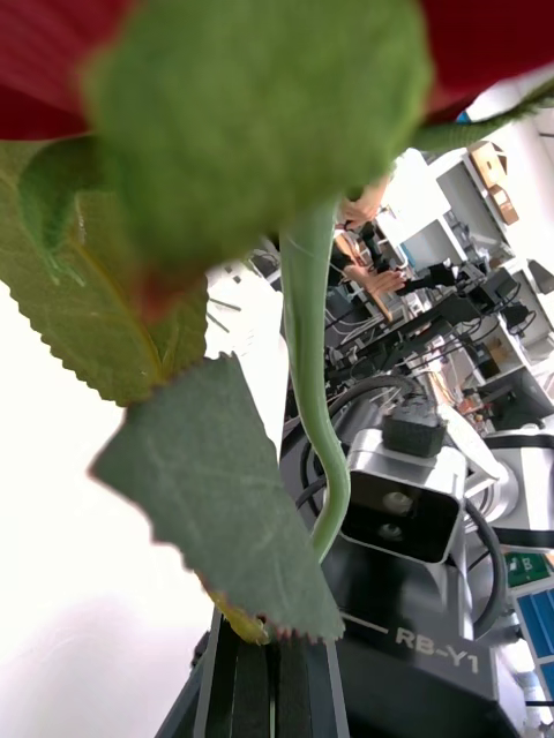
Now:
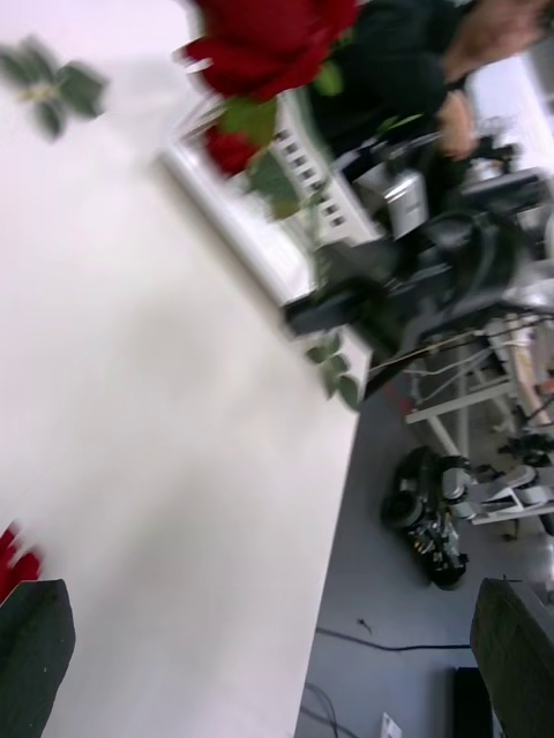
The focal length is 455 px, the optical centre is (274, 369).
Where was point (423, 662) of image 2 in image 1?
hidden
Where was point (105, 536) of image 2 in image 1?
out of view
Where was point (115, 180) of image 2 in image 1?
out of view
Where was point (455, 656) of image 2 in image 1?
hidden
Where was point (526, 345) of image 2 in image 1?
[440, 370]
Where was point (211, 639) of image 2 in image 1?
out of view
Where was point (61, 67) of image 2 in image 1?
out of view
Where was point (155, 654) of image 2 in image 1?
out of view
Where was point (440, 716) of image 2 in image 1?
out of view
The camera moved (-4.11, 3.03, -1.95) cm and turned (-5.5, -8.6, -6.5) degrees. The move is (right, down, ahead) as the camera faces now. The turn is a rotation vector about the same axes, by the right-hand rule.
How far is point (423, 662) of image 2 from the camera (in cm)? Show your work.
In image 1: hidden, so can't triangulate
Depth ~ 203.9 cm
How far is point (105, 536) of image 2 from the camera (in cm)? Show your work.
In image 1: out of view, so can't triangulate
Depth ~ 35.3 cm
